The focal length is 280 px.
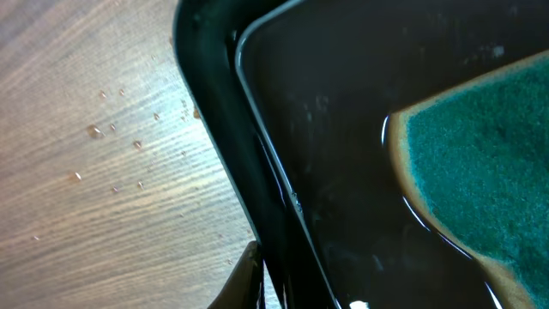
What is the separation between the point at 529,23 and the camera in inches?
3.89

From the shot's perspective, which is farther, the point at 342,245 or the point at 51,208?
the point at 51,208

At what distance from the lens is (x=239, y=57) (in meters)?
0.13

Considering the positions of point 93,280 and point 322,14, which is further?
point 93,280

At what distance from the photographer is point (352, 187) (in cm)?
12.5

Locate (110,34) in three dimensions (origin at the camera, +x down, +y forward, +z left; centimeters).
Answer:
(-6.6, 15.1, 9.1)

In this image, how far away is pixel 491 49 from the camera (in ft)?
0.34

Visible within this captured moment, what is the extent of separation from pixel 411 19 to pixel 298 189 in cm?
8.5

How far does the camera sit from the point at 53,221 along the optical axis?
183 mm

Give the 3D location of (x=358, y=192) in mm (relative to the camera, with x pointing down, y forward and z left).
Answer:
(17, 124, -37)

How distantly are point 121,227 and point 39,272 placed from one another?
86 mm

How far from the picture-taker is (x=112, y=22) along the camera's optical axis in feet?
0.49

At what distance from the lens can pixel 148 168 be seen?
15.6 cm

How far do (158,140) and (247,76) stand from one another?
6.2cm

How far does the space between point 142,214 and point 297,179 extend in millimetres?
95

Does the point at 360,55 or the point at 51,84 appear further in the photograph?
the point at 51,84

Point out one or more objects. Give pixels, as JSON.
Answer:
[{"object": "sponge", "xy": [480, 163]}]

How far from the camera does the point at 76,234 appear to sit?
0.586 ft
